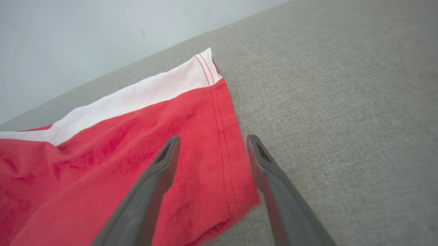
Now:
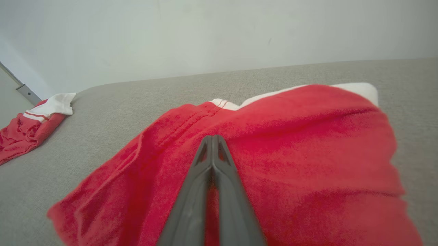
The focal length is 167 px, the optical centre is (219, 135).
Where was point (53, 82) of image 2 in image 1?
out of view
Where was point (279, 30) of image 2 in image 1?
[142, 26]
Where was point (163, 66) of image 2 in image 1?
[56, 88]
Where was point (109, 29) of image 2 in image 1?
out of view
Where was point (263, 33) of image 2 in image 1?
[130, 32]
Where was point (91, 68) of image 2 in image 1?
out of view
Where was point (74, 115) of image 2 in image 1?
out of view
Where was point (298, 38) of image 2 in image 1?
[162, 29]
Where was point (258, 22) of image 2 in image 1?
[120, 23]
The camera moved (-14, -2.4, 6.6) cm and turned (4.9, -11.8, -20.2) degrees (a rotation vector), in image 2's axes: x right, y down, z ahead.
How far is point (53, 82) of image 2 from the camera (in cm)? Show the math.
In image 1: out of view, so can't triangulate
Depth by eye ≈ 79.2 cm
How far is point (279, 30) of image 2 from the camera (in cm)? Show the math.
In image 1: (142, 26)
Lens distortion: small
With the camera's turn undone = (142, 26) rotated by (-4.9, 11.8, 20.2) degrees = (218, 37)
Shift in x = 218 − 279 = -61 px
Pixels from centre = 218 − 219 = -1 px
Depth = (focal length × move right − pixels from centre × move ahead) / shift = (167 × (-14) − (-1) × 6.6) / (-61) = (-2338 − (-6.6)) / (-61) = -2331.4 / (-61) = 38.2 cm
